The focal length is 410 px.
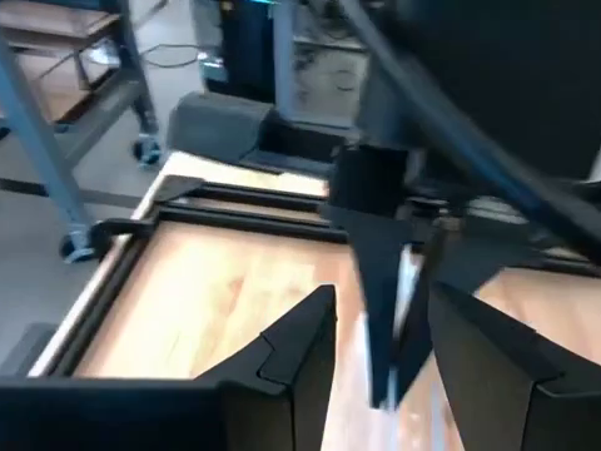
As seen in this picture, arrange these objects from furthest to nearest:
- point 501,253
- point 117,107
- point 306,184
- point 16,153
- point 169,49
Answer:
point 169,49 > point 16,153 > point 117,107 > point 306,184 > point 501,253

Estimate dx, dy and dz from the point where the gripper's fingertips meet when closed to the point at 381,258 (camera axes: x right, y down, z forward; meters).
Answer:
(0.006, -0.009, 0.025)

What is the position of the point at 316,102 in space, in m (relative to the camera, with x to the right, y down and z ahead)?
(0.095, -0.706, 2.332)

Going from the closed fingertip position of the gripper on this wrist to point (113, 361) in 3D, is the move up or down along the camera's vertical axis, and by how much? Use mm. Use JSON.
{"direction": "down", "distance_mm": 127}

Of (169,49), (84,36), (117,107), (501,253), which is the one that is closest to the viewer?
(501,253)

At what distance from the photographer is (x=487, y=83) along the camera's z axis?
8.3 centimetres

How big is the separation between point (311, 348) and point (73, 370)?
46.9 centimetres

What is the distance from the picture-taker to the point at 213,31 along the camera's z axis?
2136mm

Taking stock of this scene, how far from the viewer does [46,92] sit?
4.522 ft

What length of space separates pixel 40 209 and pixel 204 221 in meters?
1.43

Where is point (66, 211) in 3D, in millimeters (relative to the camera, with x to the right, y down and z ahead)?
(-727, -45, 1343)

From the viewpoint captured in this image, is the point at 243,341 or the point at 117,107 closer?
the point at 243,341

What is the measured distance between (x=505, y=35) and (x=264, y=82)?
7.366 feet

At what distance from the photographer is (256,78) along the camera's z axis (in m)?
2.20

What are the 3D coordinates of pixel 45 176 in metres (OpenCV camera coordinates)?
(-0.736, -0.143, 1.252)

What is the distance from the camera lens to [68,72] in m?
1.42

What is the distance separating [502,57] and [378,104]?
0.137ft

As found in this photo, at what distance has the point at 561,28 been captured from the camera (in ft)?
0.24

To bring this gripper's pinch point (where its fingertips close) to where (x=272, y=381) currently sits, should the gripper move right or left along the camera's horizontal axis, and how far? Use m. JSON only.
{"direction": "left", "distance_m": 0.025}

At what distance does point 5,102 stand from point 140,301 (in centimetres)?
89.1

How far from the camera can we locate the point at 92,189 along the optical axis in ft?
5.81

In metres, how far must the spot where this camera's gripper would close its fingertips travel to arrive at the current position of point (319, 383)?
0.04

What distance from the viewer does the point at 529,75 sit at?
0.262 feet

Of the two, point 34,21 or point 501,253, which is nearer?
point 501,253

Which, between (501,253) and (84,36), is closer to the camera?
(501,253)

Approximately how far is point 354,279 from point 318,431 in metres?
0.46

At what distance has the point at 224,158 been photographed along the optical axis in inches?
5.30
